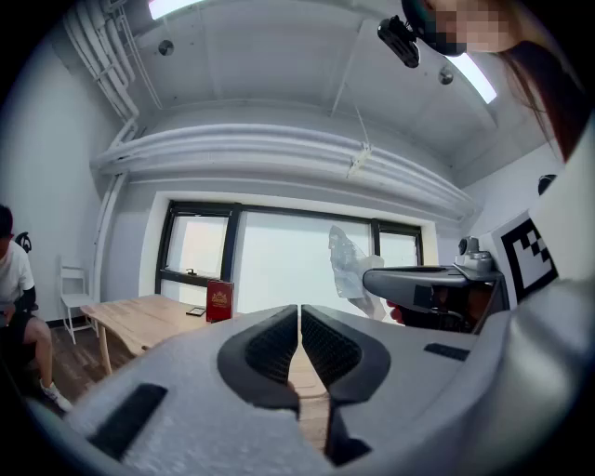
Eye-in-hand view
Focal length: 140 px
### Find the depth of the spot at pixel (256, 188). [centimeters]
127.5 cm

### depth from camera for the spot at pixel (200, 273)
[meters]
1.380 m

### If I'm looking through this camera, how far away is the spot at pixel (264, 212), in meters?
1.557 m

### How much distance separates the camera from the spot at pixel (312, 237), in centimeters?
157.4 cm

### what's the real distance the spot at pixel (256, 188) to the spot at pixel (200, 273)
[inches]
44.8 in

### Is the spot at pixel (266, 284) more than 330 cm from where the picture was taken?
No

